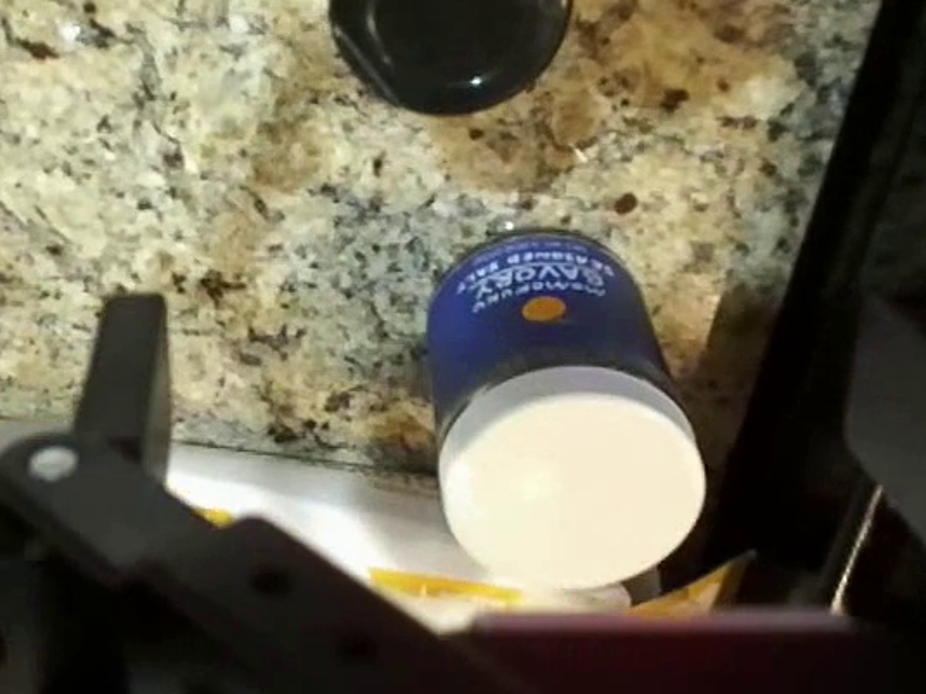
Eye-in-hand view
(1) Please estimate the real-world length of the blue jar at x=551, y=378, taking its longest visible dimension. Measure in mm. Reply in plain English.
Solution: Roughly 97 mm.
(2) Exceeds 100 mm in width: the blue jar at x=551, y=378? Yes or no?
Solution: No.
